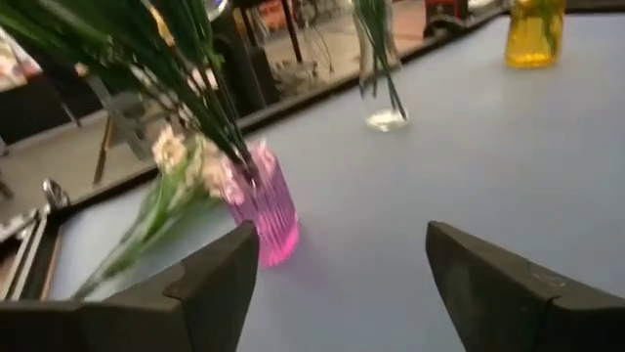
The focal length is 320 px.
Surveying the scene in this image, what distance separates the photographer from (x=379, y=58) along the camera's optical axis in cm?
35.1

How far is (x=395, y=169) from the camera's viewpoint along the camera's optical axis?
0.315 metres

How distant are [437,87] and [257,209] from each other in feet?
1.123

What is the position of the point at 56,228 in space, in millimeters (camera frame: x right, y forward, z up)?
(-306, 369, -58)

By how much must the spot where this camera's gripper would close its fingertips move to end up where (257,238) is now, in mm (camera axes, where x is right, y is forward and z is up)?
(-29, -7, 0)

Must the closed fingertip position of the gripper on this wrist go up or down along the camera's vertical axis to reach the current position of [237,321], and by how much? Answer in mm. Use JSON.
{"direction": "down", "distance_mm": 20}

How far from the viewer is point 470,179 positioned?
10.85 inches

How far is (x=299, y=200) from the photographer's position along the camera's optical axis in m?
0.311

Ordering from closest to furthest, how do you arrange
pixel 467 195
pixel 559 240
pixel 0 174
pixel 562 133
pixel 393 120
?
pixel 559 240
pixel 467 195
pixel 562 133
pixel 393 120
pixel 0 174

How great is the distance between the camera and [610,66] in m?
0.379

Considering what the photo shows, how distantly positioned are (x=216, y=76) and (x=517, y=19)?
429 millimetres

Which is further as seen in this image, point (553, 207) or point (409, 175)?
point (409, 175)

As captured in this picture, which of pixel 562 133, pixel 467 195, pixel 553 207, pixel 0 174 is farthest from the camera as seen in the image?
pixel 0 174

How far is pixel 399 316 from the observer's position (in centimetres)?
19.2

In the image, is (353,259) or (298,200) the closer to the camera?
(353,259)

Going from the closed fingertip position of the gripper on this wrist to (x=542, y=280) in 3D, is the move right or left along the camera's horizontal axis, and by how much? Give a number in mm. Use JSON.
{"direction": "right", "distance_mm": 37}

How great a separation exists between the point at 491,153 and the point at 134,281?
345 mm

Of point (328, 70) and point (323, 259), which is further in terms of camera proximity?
point (328, 70)

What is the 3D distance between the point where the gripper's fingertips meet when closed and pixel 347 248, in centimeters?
14.2

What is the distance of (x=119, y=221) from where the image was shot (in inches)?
14.04

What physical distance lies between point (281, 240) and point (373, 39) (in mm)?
234

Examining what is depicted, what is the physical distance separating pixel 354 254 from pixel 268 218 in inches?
2.79

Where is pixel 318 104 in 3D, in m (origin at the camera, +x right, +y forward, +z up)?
(0.006, 0.503, 0.118)

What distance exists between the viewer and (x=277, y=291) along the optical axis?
22.9cm

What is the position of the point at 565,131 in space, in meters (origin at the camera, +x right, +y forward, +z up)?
(0.238, 0.298, 0.045)

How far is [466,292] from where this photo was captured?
83mm

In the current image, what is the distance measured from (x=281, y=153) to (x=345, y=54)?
3.787m
